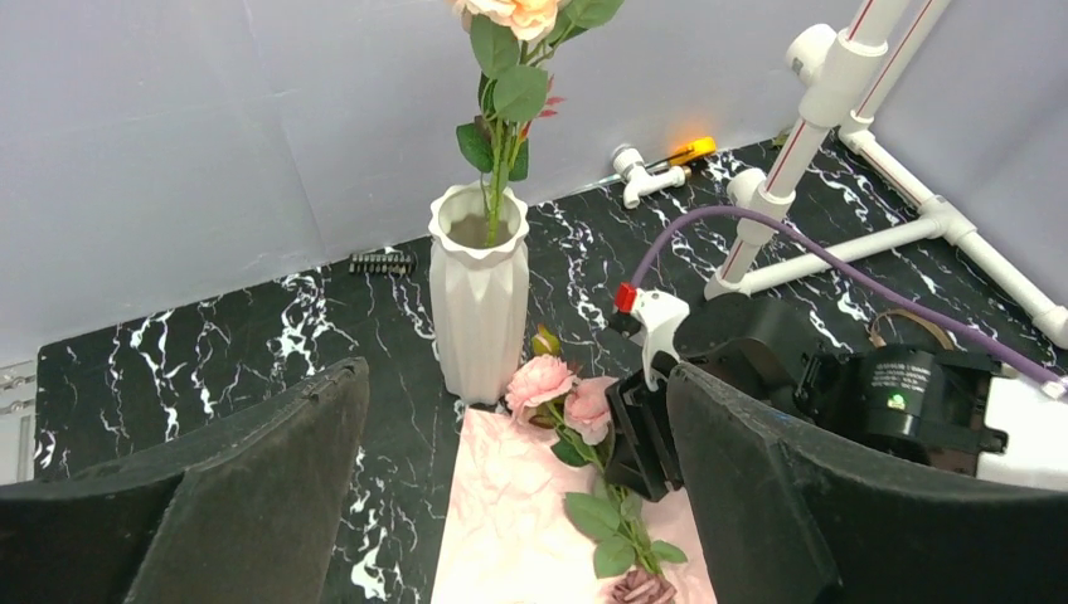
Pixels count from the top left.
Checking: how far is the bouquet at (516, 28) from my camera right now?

Estimated at 30.0 centimetres.

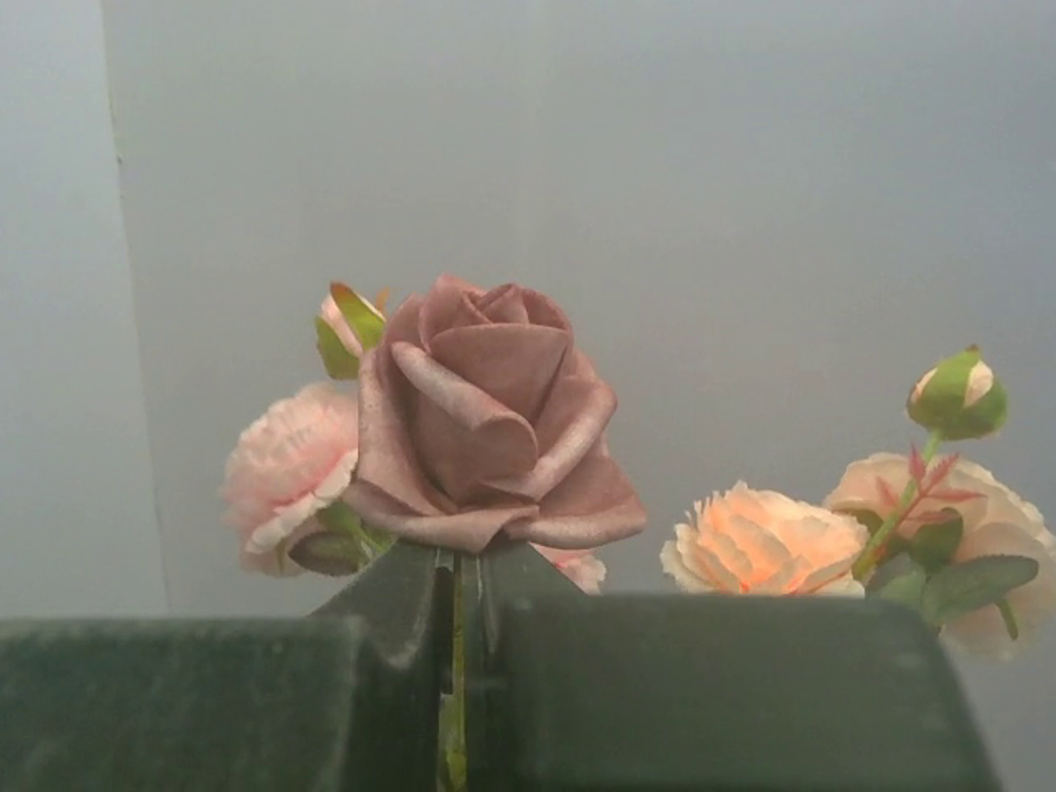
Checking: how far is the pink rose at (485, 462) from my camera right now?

Estimated at 11.0 centimetres.

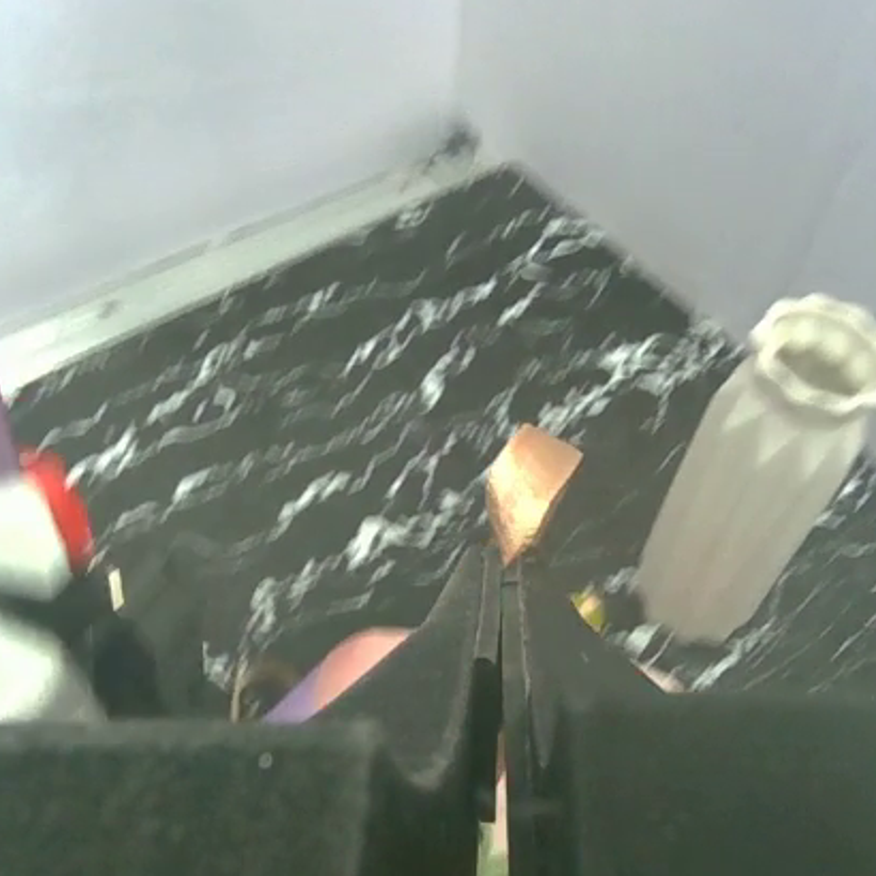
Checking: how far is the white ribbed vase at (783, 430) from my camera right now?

Estimated at 43.9 centimetres.

